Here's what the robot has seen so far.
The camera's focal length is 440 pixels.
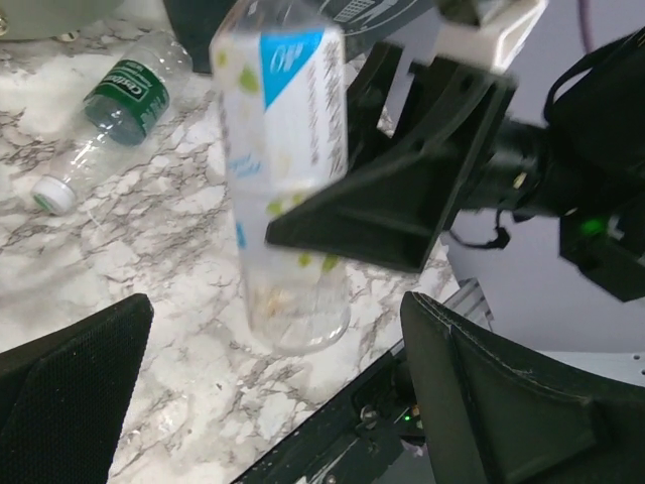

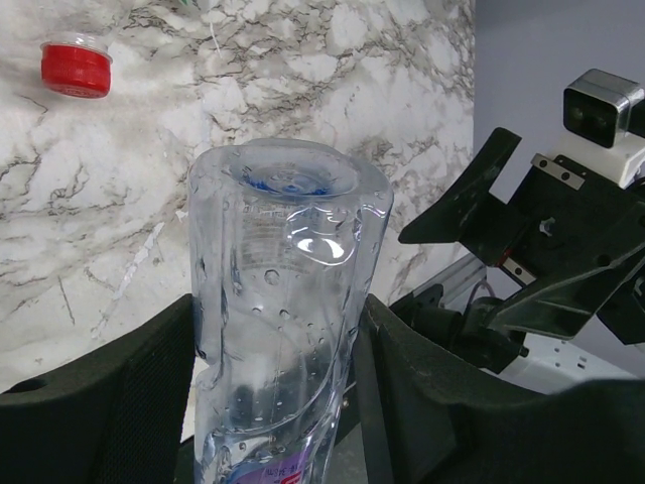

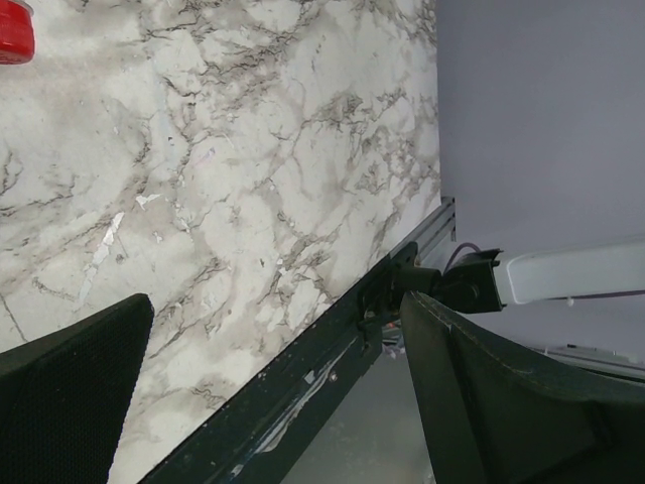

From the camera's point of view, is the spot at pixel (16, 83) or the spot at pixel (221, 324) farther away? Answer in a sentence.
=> That's the spot at pixel (221, 324).
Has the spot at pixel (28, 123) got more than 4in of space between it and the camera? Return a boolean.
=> true
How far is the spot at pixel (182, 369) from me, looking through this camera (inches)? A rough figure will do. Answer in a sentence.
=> Its depth is about 12in.
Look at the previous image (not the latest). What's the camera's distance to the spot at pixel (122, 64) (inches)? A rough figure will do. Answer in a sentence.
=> The spot at pixel (122, 64) sits about 11in away.
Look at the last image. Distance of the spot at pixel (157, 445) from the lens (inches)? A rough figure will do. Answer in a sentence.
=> The depth is 11in.
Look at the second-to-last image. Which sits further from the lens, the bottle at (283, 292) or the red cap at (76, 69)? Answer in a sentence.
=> The red cap, it's more distant.
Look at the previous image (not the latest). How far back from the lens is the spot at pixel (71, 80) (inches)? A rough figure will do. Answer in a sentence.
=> It's roughly 8in from the lens.
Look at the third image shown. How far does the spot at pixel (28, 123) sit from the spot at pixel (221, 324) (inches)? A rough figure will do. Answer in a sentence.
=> It comes to 7in.
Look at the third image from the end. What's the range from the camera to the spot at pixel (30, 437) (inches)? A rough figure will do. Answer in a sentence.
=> The depth is 3in.
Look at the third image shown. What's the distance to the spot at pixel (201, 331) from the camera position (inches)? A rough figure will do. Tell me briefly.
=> Around 12in.
